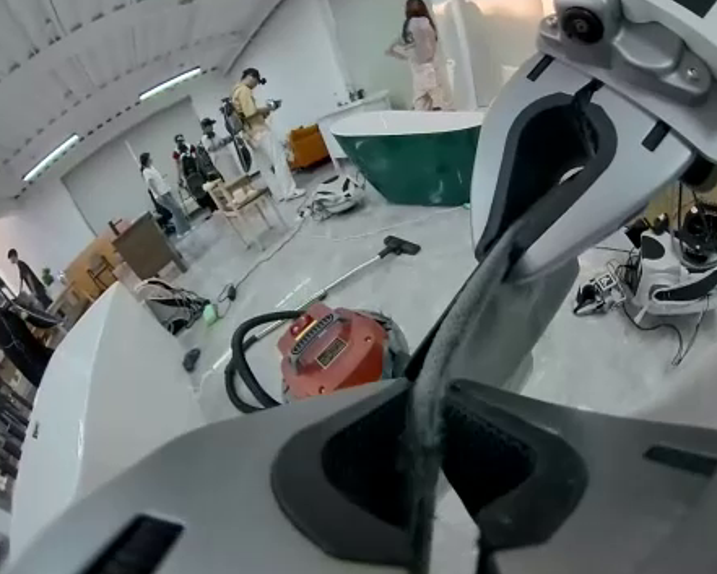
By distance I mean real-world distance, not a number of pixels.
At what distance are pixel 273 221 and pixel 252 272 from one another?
87.5 cm

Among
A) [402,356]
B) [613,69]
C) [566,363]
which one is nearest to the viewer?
[613,69]

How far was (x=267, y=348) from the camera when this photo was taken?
1237 mm

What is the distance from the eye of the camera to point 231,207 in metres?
1.895

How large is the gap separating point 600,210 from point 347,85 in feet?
12.855

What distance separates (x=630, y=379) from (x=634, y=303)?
27.3 centimetres

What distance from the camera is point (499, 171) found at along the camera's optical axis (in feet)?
0.302

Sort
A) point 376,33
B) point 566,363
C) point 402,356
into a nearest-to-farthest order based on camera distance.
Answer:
1. point 402,356
2. point 566,363
3. point 376,33

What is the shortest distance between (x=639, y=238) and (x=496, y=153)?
1100 millimetres

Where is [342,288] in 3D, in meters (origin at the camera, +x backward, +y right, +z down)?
(-1.337, -0.088, 0.009)

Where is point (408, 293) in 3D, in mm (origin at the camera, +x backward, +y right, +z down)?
(-1119, 230, 32)

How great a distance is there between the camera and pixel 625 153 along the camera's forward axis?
0.157 ft

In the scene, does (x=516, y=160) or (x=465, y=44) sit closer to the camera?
(x=516, y=160)

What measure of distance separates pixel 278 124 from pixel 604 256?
5674mm

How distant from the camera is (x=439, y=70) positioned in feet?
6.352

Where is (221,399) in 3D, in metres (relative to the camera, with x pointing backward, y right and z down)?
(-1.115, -0.664, 0.533)

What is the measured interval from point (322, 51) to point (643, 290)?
4.258 metres

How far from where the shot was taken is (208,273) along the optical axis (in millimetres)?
2298

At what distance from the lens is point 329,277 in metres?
1.460

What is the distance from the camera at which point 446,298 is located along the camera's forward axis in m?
1.009

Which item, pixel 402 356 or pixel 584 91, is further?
pixel 402 356

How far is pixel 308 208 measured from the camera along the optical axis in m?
2.301
